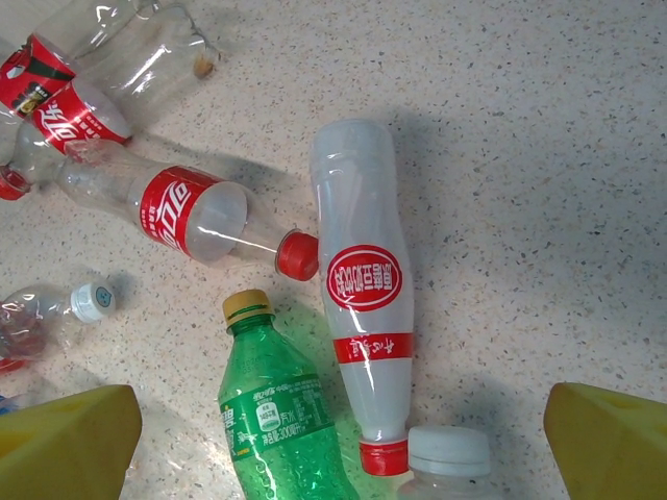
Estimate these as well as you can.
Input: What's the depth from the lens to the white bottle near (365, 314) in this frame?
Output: approx. 222 mm
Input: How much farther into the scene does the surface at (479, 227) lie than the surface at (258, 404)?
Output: approx. 48 mm
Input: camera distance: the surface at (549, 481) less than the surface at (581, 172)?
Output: yes
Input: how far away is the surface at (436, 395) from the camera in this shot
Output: approx. 247 mm
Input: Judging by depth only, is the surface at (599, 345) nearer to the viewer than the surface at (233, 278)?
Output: yes
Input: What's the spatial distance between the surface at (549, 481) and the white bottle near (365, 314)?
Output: approx. 134 mm
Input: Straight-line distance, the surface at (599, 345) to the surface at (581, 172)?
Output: approx. 107 mm
